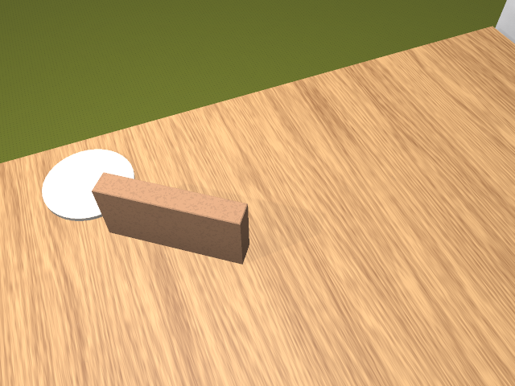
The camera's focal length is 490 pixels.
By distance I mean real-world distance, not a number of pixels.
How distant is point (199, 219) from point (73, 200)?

154 millimetres

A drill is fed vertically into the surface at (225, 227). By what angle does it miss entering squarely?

90°

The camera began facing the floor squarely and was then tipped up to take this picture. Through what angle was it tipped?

39°

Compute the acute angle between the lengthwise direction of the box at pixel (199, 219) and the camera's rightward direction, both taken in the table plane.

16°

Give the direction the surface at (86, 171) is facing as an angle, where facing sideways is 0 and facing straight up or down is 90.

90°

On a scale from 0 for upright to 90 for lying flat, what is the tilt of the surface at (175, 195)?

90°

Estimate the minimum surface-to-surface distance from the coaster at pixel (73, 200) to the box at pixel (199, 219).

8 millimetres

